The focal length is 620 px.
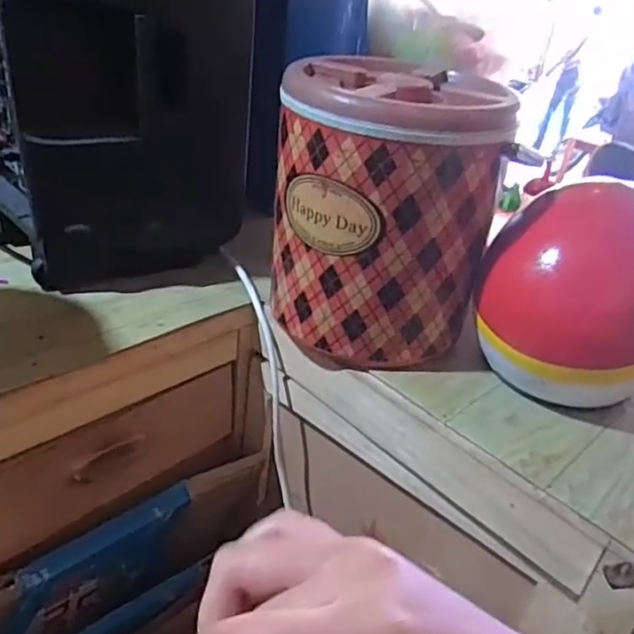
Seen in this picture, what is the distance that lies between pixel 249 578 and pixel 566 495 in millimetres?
524

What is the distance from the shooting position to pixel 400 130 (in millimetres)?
635

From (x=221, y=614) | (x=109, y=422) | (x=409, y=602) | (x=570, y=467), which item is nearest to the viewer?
(x=409, y=602)

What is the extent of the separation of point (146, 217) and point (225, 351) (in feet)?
0.720

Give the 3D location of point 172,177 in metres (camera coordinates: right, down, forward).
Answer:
(-0.190, -0.184, 0.814)

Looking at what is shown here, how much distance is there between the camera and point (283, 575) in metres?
0.191

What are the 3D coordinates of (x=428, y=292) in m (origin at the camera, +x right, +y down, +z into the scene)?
(0.130, -0.029, 0.724)

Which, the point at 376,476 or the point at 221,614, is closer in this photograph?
the point at 221,614

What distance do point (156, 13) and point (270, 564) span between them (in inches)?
27.24

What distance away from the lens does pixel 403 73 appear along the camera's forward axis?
0.763 meters

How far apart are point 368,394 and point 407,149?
305mm

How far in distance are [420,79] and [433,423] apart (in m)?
0.412

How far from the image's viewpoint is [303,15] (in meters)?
1.029

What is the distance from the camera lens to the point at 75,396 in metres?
0.740

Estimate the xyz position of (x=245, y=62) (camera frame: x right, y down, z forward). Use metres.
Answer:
(-0.094, -0.334, 0.813)

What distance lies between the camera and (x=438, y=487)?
2.375ft

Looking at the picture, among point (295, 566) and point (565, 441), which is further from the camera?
point (565, 441)

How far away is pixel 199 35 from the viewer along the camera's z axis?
744 mm

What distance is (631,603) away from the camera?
1.879 ft

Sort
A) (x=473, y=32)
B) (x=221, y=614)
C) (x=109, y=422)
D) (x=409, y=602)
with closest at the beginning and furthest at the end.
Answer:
(x=409, y=602) → (x=221, y=614) → (x=109, y=422) → (x=473, y=32)

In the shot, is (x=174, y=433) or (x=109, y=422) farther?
(x=174, y=433)

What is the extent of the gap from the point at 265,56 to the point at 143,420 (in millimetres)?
618

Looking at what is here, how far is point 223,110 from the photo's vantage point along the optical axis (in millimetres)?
815
